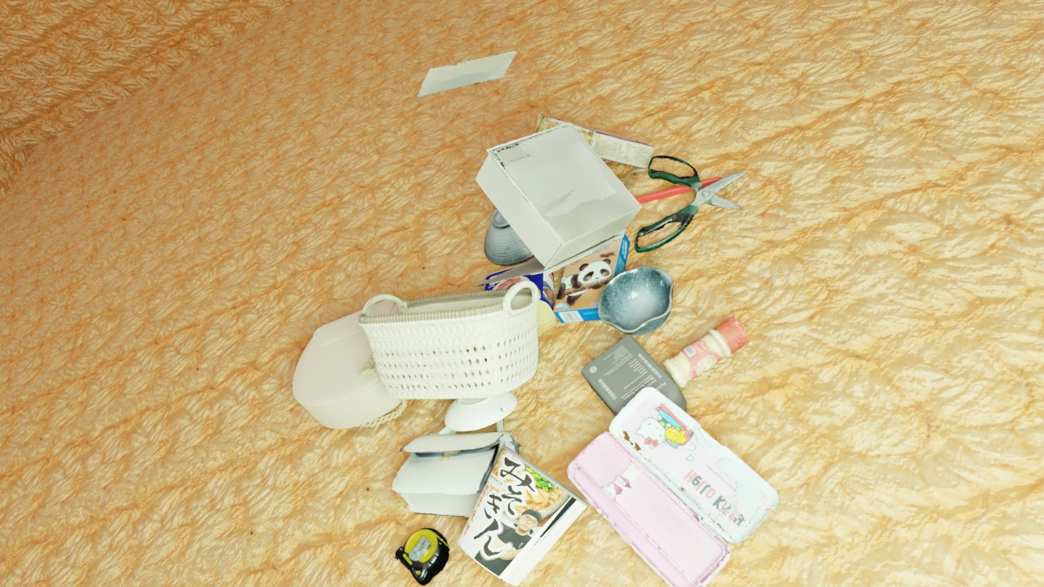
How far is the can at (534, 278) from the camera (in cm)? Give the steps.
Endpoints: (490, 274), (555, 320)
True size ≈ 12.3 cm
Size in the image = sqrt((555 - 490)^2 + (320 - 274)^2) = 80 px
Focal length ≈ 750 px
Depth = focal length * true size / size in the image = 750 * 12.3 / 80 = 115.3 cm
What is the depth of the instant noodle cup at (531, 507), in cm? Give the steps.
Endpoints: (547, 475), (482, 566)
True size ≈ 13.2 cm
Size in the image = sqrt((547 - 482)^2 + (566 - 475)^2) = 112 px
Depth = focal length * true size / size in the image = 750 * 13.2 / 112 = 88.4 cm
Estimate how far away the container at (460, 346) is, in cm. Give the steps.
Endpoints: (358, 321), (540, 301)
True size ≈ 25.6 cm
Size in the image = sqrt((540 - 358)^2 + (321 - 301)^2) = 183 px
Depth = focal length * true size / size in the image = 750 * 25.6 / 183 = 104.9 cm
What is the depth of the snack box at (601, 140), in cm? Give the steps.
Endpoints: (536, 127), (650, 159)
True size ≈ 20.0 cm
Size in the image = sqrt((650 - 536)^2 + (159 - 127)^2) = 118 px
Depth = focal length * true size / size in the image = 750 * 20.0 / 118 = 127.1 cm
